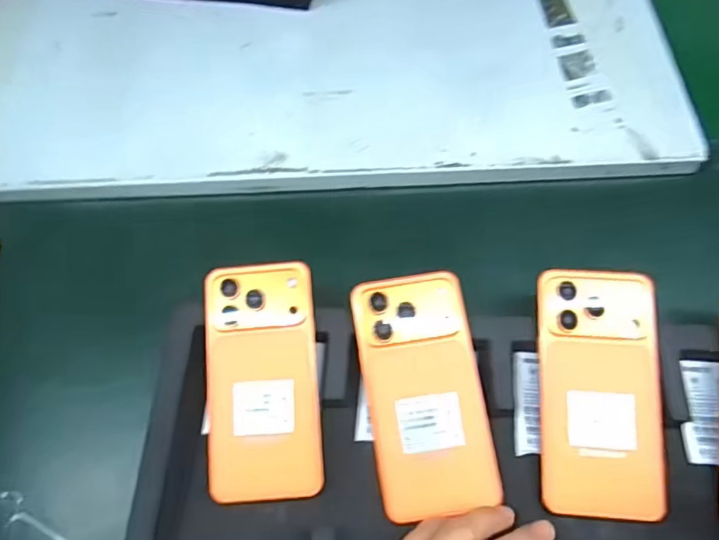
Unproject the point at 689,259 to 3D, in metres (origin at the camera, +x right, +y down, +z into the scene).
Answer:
(0.267, -0.008, 0.463)

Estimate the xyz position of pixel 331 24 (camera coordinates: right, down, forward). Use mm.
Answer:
(-29, -244, 558)

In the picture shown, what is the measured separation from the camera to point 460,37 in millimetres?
552

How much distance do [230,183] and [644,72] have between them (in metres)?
0.388

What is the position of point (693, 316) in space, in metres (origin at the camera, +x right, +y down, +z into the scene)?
(0.251, 0.035, 0.428)

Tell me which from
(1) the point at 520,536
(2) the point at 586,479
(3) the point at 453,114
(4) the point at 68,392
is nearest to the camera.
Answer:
(1) the point at 520,536

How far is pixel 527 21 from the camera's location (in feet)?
1.844

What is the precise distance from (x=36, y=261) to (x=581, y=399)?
1.501 ft

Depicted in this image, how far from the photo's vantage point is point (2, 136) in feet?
1.682

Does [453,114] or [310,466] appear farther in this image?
[453,114]

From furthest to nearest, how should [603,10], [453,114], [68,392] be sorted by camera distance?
1. [603,10]
2. [453,114]
3. [68,392]

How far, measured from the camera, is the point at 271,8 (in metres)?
0.580

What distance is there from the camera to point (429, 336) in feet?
1.285

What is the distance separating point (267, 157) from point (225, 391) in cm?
21.2

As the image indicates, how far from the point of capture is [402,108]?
50.7cm

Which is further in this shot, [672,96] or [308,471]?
[672,96]

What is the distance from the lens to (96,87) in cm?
53.4

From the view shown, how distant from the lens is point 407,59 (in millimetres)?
534

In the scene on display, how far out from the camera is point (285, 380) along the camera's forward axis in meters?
0.382

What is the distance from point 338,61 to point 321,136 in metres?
0.088

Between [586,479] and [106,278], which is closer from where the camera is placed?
[586,479]

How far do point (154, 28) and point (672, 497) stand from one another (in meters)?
0.611

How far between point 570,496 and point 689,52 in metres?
1.359
